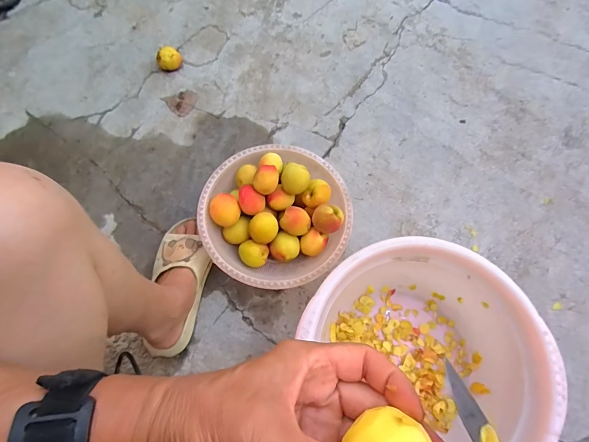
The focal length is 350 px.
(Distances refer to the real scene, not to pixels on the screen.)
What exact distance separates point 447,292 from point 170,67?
0.77 m

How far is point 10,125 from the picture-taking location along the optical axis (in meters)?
0.75

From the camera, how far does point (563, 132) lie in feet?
2.68

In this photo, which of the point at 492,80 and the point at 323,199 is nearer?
the point at 323,199

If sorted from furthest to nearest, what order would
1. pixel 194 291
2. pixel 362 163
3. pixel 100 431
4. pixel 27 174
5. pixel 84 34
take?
pixel 84 34
pixel 362 163
pixel 194 291
pixel 27 174
pixel 100 431

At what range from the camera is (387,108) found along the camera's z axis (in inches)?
32.31

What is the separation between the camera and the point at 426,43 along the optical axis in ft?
2.92

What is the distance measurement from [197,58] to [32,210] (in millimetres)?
735

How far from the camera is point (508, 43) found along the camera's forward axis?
0.89 meters

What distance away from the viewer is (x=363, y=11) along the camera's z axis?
91.9cm

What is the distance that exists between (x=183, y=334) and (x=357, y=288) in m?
0.32

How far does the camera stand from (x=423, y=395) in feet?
1.98

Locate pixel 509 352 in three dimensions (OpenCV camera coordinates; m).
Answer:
(0.347, 0.213, 0.558)

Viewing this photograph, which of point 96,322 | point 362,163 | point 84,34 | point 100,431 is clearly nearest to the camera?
point 100,431

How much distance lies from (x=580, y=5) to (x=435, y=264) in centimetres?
90.7

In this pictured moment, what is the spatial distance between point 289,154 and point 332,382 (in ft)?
1.83

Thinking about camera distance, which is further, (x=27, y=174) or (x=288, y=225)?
(x=288, y=225)

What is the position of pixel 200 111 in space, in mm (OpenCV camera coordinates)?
(-214, -249, 787)

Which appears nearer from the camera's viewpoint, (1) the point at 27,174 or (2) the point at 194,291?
(1) the point at 27,174

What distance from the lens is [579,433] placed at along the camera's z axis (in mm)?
599

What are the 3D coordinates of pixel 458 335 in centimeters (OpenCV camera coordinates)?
(30.5, 21.3, 64.3)

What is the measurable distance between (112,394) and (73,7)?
3.384 ft

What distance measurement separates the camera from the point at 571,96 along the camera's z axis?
85.3 centimetres
